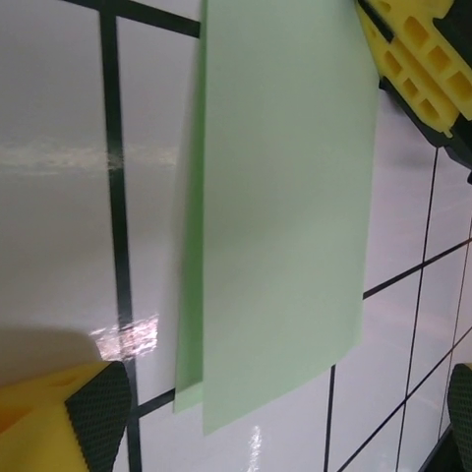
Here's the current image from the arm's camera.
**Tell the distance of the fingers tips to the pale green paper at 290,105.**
around 86mm

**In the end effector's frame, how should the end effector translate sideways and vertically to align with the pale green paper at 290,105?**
1mm to the right, then 54mm up

